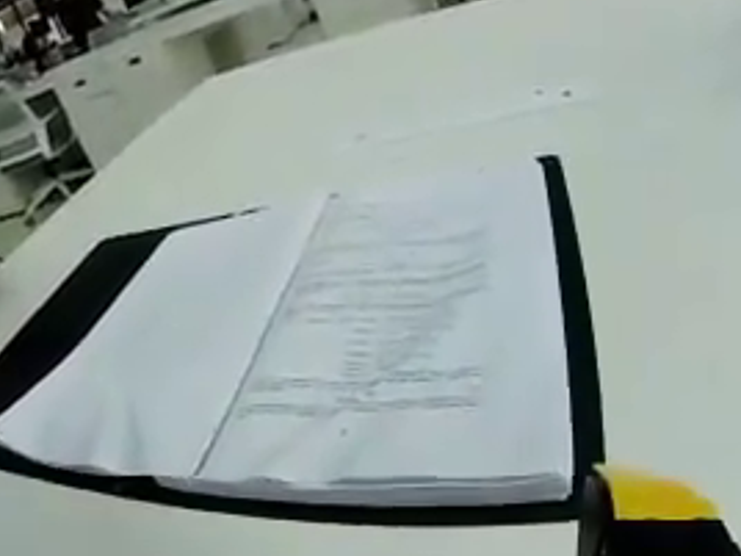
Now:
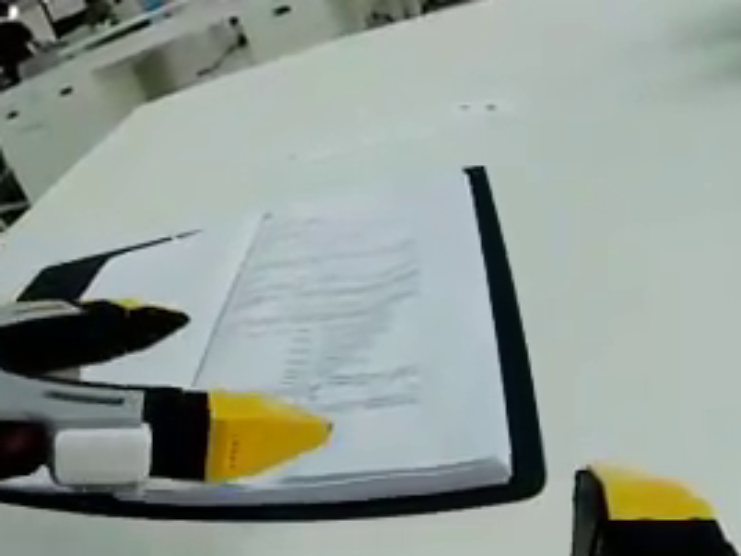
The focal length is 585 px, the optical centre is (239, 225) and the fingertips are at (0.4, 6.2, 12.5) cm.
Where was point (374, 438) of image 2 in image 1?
[431, 441]
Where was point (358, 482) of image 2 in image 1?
[409, 488]
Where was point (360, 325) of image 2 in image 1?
[424, 318]
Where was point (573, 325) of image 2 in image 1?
[641, 330]
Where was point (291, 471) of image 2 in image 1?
[342, 471]
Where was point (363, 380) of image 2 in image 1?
[424, 377]
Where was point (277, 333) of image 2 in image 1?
[339, 321]
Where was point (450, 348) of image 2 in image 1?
[515, 349]
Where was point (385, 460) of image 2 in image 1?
[441, 466]
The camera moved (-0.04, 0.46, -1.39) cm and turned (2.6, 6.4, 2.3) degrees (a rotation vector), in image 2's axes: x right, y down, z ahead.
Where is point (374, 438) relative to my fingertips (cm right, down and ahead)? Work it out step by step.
Same point in image 1: (431, 441)
Lens distortion: too large to triangulate
Estimated depth ≈ 26.0 cm
Right of the camera ≈ 6.4 cm
Down from the camera ≈ 10.1 cm
From the fingertips = (right, down, depth) − fingertips = (6.4, 10.1, 26.0) − (0.4, 6.2, 12.5) = (6.0, 3.9, 13.5) cm
Would closing now pinch that exact spot? no
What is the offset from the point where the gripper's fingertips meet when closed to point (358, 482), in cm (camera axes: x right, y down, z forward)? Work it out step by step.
Same point in image 1: (409, 488)
Lens distortion: too large to triangulate
Estimated depth ≈ 24.4 cm
Right of the camera ≈ 5.4 cm
Down from the camera ≈ 11.7 cm
From the fingertips = (right, down, depth) − fingertips = (5.4, 11.7, 24.4) − (0.4, 6.2, 12.5) = (5.0, 5.5, 11.9) cm
Would closing now pinch that exact spot? no
